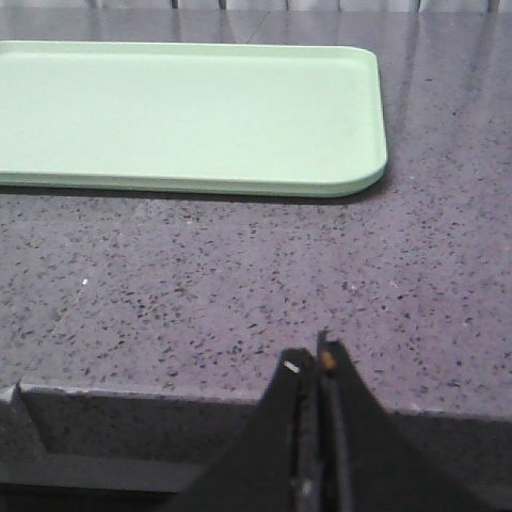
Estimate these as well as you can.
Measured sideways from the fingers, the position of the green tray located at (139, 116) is 12.2 cm to the left.
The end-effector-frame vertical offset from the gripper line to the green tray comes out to 2.4 cm up.
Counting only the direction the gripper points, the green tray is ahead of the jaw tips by 28.0 cm.
